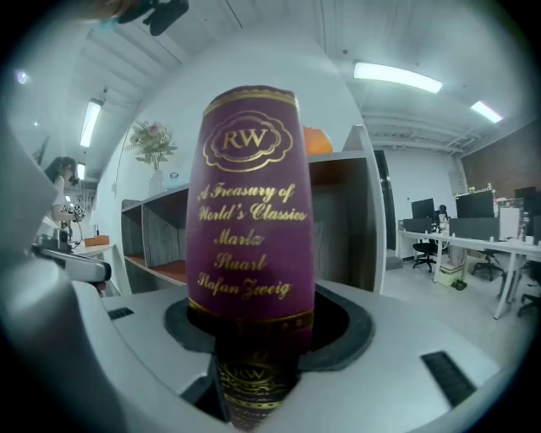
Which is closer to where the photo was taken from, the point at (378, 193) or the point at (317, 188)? point at (378, 193)
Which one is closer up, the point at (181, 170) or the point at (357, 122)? point at (357, 122)
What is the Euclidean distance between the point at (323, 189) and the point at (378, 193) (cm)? 14.5
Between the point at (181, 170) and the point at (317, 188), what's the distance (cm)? 50.2
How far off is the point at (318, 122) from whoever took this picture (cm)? 29.2
